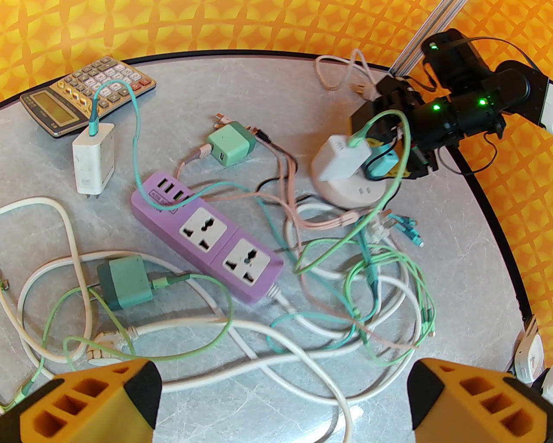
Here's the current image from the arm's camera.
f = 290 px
Horizontally, the teal plug at (x=380, y=162) falls on this side of the gripper in the photo: right
The round white socket at (x=345, y=191), when compared with the purple power strip at (x=207, y=235) in the photo, sits on the right.
For the white charger at (x=343, y=157) to get to the purple power strip at (x=207, y=235), it must be dragged across the image to the left.
Vertical direction of the purple power strip at (x=207, y=235) from the white charger at (x=343, y=157) in the frame: down
the on-screen vertical direction for getting the teal plug at (x=380, y=162) to the purple power strip at (x=207, y=235) is down
